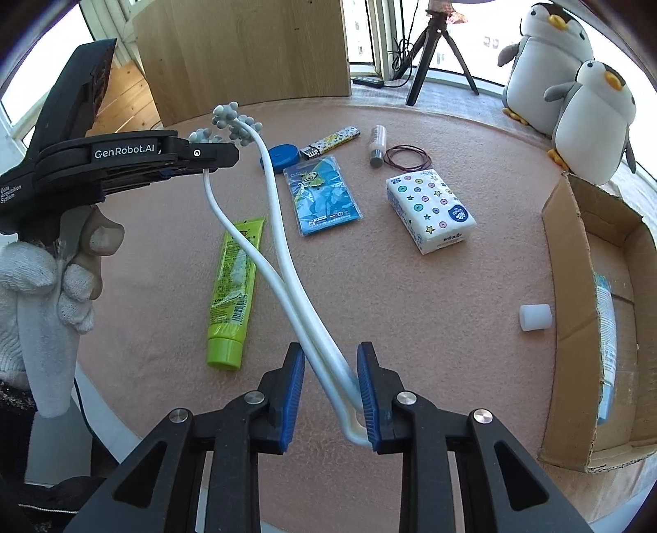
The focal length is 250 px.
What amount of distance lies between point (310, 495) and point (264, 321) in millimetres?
144

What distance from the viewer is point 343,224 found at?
0.760 ft

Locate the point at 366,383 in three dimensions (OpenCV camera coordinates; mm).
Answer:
(14, 37, 88)

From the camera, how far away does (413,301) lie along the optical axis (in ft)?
0.62

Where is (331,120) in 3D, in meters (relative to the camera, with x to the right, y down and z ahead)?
(0.002, -0.249, 0.327)

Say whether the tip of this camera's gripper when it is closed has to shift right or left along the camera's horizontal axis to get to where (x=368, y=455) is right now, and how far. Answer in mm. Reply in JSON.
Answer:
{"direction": "right", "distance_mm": 26}

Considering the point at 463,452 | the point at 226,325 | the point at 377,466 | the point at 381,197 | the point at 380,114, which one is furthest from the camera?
the point at 380,114

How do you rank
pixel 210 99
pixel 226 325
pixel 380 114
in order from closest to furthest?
pixel 226 325 → pixel 380 114 → pixel 210 99

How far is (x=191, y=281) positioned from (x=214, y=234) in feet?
0.19

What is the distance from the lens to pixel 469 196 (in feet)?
0.74

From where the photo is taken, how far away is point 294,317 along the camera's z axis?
4.68 inches

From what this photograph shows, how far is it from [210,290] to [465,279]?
0.23 metres

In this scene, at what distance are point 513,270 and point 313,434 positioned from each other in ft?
0.70

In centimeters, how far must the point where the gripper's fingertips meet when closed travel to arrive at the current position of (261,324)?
9.2

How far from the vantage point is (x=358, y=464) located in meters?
0.14

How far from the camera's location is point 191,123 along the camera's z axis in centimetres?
45.8

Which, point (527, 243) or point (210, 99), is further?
point (210, 99)

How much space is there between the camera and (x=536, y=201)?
0.688 feet

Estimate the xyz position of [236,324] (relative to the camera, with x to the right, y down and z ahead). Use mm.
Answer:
(-72, 31, 184)

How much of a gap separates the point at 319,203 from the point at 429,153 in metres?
0.15

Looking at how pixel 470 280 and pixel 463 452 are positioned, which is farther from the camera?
pixel 470 280

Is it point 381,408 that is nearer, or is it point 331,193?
point 381,408

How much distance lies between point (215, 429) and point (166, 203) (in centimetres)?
36.3

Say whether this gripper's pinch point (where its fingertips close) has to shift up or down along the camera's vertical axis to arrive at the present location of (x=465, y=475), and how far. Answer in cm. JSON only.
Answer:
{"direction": "down", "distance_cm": 2.2}

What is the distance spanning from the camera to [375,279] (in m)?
0.20

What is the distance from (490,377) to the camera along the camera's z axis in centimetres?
15.2

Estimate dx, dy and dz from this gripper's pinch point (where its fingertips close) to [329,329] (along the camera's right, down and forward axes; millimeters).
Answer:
(-1, -2, 62)
